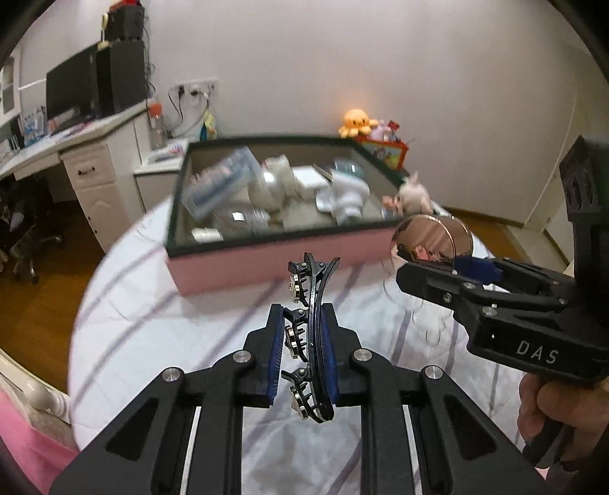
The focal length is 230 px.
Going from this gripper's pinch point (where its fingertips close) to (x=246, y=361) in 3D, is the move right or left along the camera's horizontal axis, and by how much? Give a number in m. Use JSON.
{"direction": "left", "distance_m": 0.018}

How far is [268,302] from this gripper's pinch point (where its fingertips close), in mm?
75

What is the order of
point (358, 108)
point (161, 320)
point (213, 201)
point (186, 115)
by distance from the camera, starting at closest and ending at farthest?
point (161, 320) < point (213, 201) < point (186, 115) < point (358, 108)

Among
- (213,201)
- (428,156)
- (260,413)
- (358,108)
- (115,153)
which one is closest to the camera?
(260,413)

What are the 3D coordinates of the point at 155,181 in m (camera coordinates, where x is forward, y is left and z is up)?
(0.928, 0.680, 0.329)

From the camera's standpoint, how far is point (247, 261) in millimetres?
184

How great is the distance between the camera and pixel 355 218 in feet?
0.851

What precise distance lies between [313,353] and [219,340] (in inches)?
3.95

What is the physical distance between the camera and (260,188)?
25.2 centimetres

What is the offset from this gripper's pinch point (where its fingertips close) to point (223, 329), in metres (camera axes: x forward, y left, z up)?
(0.045, 0.061, -0.029)

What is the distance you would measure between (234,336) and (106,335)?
12.2 centimetres

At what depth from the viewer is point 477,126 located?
1190mm

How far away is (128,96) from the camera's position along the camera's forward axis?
27.75 inches

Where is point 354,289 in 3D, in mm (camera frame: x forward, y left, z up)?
(220, -54, -38)

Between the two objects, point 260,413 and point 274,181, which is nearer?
point 260,413

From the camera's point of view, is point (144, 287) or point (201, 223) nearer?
point (144, 287)

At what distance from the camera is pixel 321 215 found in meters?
0.292

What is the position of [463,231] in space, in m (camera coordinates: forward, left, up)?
(0.139, -0.119, 0.014)

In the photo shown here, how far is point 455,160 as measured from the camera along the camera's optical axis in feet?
4.606

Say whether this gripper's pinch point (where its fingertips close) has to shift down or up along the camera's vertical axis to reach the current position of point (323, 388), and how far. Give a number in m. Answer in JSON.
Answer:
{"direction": "down", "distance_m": 0.026}

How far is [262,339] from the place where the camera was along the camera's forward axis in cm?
8.9

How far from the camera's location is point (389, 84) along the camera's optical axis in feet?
3.385

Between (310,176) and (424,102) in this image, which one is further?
(424,102)

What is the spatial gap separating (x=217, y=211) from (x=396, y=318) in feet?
0.695

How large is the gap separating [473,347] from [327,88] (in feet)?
4.427

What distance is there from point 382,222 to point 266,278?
0.119m

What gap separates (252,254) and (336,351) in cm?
11.7
